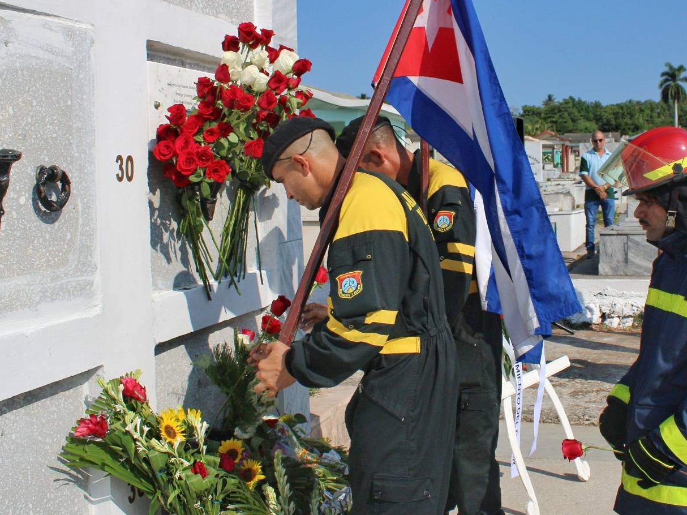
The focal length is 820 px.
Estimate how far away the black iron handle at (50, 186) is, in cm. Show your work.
Edges: (52, 165), (52, 213)
Real span ≈ 14.8 cm
Span in the image = 213 - 165 = 48 px
Depth = focal length × real span / span in the image = 820 × 14.8 / 48 = 252.8 cm
